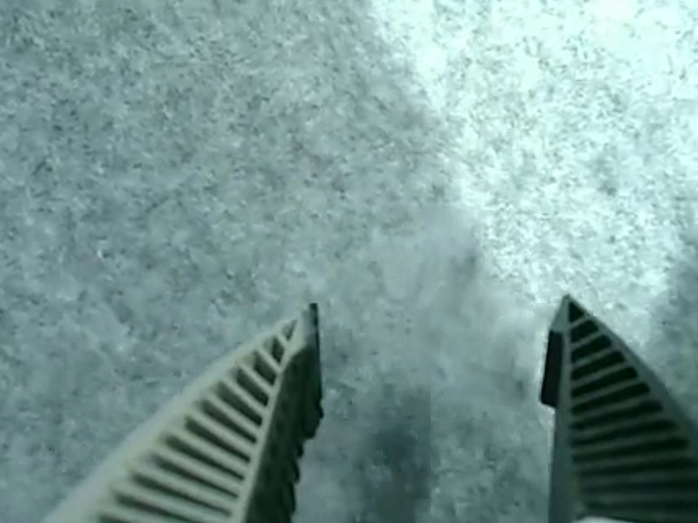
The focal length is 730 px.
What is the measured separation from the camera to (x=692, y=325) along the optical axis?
162 millimetres

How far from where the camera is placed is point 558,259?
0.161 meters

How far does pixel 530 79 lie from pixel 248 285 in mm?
76

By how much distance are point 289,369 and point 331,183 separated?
0.179 ft

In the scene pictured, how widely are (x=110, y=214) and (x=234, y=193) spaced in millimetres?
26

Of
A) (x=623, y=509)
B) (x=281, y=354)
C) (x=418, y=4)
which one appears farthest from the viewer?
(x=418, y=4)

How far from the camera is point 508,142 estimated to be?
0.159 meters

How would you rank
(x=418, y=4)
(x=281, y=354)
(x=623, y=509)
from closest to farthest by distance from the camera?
(x=623, y=509), (x=281, y=354), (x=418, y=4)

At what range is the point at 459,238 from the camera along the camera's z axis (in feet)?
0.526

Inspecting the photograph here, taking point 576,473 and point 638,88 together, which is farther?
point 638,88

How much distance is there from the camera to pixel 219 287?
0.161 metres

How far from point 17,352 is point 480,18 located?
0.122 meters

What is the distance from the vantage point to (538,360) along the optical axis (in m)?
0.162

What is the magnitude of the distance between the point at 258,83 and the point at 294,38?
0.012 m

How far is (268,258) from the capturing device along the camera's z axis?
0.527ft

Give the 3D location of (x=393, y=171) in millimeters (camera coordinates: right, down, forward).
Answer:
(10, -20, 159)

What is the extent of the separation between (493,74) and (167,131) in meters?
0.071

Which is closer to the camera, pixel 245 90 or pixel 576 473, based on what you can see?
pixel 576 473

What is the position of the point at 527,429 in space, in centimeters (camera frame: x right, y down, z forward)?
(4.0, 3.8, 16.3)

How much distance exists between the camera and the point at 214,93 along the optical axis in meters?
0.158

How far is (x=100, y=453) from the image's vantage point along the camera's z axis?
6.46 inches

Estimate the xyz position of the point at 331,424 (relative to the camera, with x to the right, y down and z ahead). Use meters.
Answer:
(-0.004, 0.036, 0.163)

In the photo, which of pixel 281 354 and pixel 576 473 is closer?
pixel 576 473
